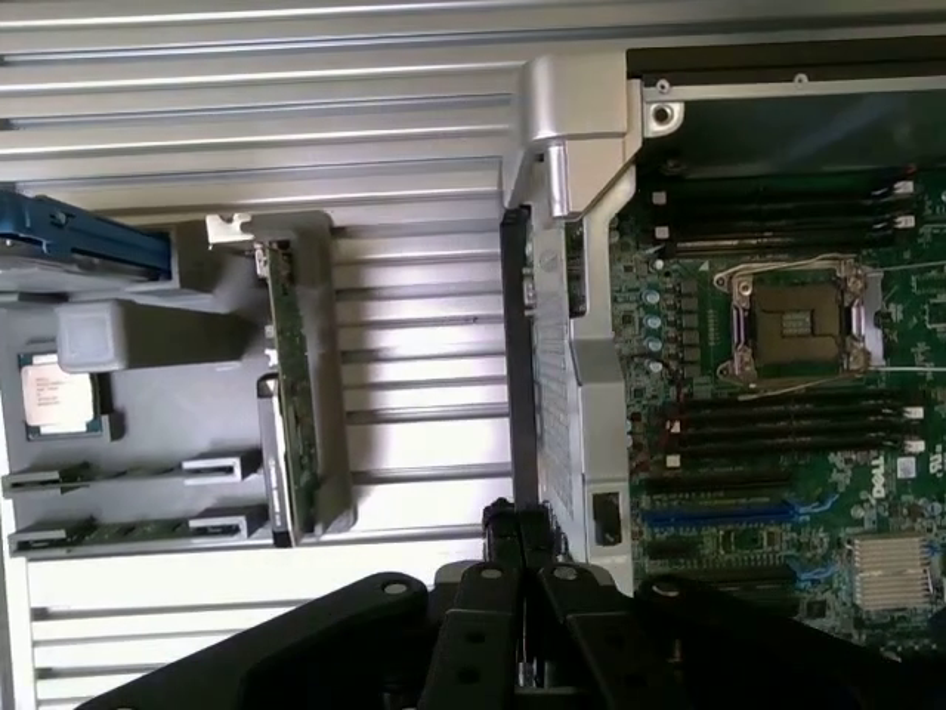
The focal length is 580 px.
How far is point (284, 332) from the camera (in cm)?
30.5
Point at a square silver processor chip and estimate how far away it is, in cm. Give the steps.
Pixel: (61, 403)
Edges: (56, 355), (61, 434)
Apparent size = sqrt((61 - 56)^2 + (434 - 355)^2) = 79 px
Actual size: about 4.8 cm
Distance = focal length * actual size / apparent size = 580 * 4.8 / 79 = 35.2 cm
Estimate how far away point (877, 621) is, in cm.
36.5
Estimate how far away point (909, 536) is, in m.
0.359
